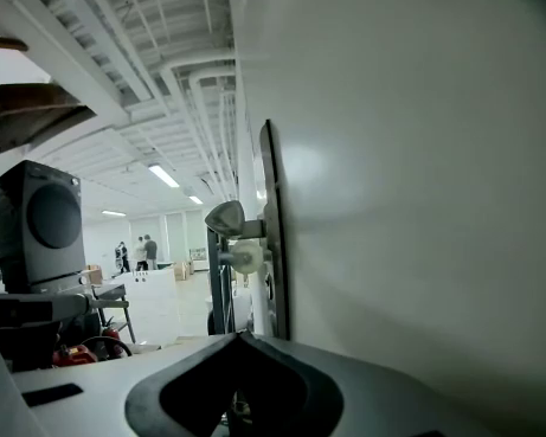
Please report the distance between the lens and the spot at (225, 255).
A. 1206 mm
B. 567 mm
B
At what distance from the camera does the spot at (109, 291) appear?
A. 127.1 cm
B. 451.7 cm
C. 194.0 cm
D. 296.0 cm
A
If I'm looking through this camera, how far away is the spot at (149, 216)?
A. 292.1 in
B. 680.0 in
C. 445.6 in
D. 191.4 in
D
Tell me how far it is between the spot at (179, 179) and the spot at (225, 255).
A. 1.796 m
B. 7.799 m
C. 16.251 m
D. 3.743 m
D
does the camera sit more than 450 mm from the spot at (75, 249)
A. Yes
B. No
A
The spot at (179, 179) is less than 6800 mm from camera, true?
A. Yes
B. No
A
